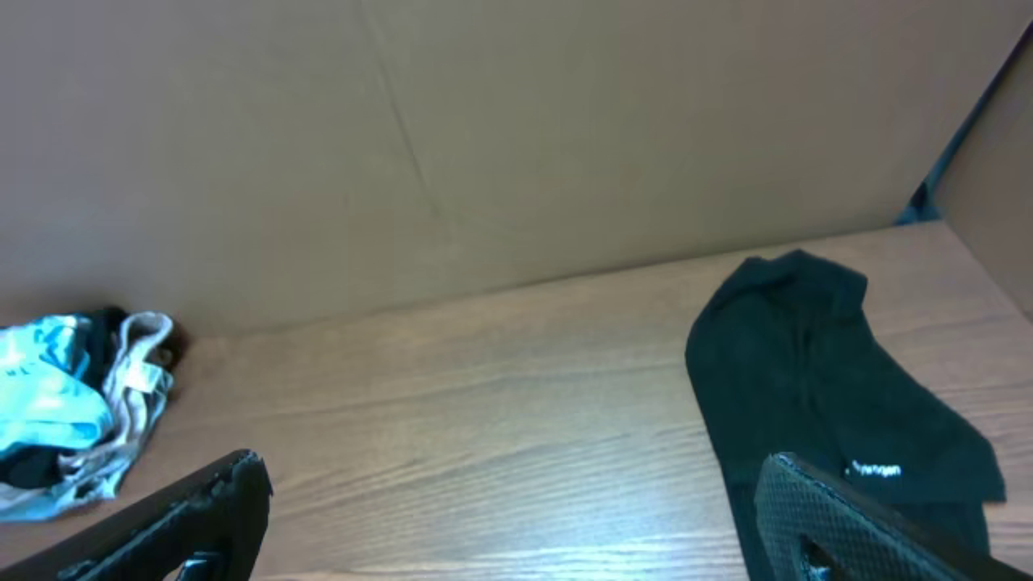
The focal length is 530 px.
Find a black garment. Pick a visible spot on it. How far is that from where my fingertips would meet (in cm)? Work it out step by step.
Where the fingertips would meet: at (510, 480), depth ≈ 9.5 cm
Black garment: at (804, 392), depth ≈ 60.8 cm
Forward = object depth − fingertip depth = 60.8 − 9.5 = 51.3 cm
Right of the fingertips ≈ 34.3 cm
Down from the fingertips ≈ 8.8 cm
Distance = √(forward² + right² + down²) = √(51.3² + 34.3² + 8.8²) = 62.3 cm
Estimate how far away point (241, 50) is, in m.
0.48
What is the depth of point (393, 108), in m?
0.54
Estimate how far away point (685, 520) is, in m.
0.56
